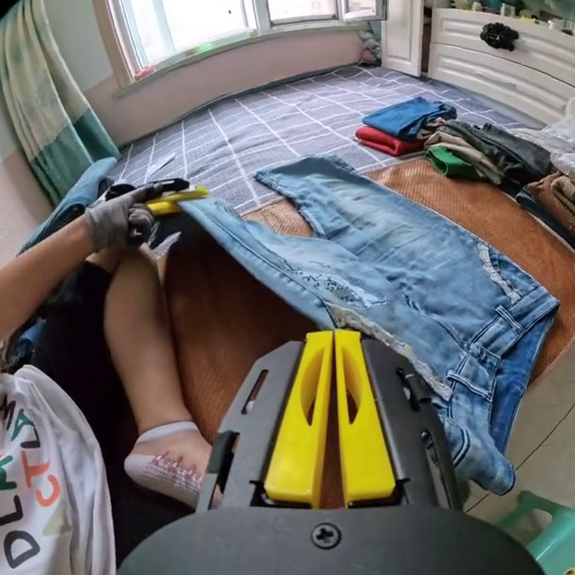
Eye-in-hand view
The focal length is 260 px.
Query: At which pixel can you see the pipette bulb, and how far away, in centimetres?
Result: not found
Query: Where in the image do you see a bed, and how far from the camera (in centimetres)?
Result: (269,128), 98.1 centimeters
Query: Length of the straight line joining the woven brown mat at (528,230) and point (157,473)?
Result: roughly 81.4 centimeters
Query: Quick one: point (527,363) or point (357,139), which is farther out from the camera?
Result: point (357,139)
